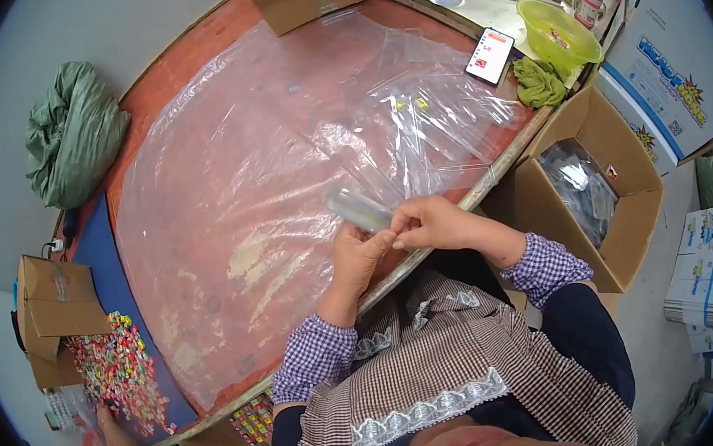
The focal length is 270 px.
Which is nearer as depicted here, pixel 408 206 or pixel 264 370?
pixel 408 206

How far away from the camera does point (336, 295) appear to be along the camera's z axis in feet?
1.117

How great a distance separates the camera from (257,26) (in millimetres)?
583

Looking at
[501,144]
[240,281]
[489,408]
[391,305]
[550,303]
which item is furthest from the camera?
[391,305]

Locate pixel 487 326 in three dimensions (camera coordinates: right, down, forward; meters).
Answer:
(0.147, 0.118, 0.256)

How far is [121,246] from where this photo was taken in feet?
1.718

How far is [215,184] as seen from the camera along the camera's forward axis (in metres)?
0.497

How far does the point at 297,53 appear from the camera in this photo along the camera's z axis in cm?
53.7

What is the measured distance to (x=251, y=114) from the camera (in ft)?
1.684

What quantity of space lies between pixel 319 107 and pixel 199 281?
0.429 meters

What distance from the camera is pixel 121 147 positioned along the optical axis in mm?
602

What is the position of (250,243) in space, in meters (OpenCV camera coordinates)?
(-0.195, 0.038, 0.459)

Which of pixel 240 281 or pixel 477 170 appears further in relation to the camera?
pixel 240 281

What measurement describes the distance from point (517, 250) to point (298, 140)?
0.413 meters

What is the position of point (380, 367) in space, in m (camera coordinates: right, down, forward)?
(0.029, 0.181, 0.296)

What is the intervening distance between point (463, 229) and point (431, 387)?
182mm

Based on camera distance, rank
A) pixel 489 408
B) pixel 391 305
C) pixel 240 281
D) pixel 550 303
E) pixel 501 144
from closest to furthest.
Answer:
1. pixel 489 408
2. pixel 550 303
3. pixel 501 144
4. pixel 240 281
5. pixel 391 305

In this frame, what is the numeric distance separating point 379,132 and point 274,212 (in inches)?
9.29

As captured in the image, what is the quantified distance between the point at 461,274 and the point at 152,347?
1269 mm

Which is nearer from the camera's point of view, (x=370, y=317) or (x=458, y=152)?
(x=458, y=152)

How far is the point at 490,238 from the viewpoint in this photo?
288 millimetres

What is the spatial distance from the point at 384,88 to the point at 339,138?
0.134 metres

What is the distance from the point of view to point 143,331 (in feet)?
1.537
